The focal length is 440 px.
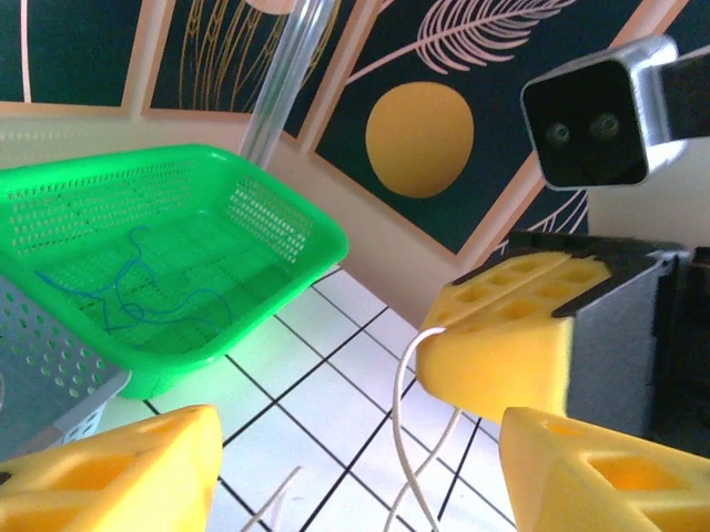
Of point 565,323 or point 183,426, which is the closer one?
point 183,426

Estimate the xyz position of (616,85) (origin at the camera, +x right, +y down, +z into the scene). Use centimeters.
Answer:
(8.0, -5.5, 13.2)

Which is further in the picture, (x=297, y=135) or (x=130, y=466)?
(x=297, y=135)

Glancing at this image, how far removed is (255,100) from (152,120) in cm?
20.2

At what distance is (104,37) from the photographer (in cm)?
48.7

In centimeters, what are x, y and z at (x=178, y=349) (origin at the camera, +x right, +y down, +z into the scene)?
(-17.8, 8.3, 44.6)

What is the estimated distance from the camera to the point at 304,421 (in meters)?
0.456

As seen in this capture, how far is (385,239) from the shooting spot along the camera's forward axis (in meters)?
0.754

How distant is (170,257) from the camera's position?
0.543 m

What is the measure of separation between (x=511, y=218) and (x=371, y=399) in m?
0.339

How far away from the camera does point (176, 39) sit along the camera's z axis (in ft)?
1.835

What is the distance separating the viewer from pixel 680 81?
125 mm

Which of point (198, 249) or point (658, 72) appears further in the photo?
point (198, 249)

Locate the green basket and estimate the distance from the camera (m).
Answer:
(279, 212), 0.633 m

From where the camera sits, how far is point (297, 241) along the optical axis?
63.2 cm

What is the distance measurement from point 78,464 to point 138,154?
516 mm

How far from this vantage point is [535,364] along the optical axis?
11.0 centimetres

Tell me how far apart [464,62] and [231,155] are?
0.359 m

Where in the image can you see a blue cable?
(113,287)
